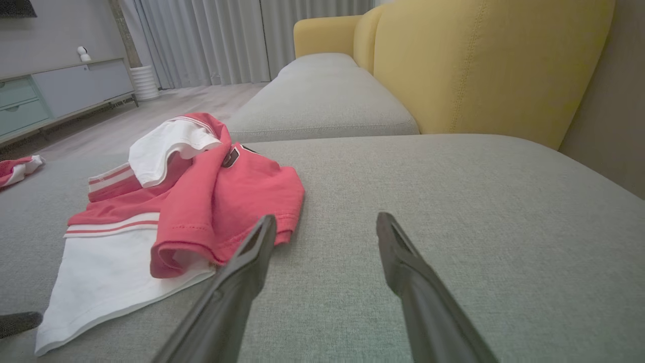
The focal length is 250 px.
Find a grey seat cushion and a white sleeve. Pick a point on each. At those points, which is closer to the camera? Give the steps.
Grey seat cushion: pixel (522, 226), depth ≈ 22.9 cm
White sleeve: pixel (180, 135), depth ≈ 30.1 cm
Comparison: 22.9 < 30.1
Closer to the camera: grey seat cushion
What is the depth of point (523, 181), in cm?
29.4
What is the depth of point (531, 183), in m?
0.290
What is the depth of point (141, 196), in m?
0.270
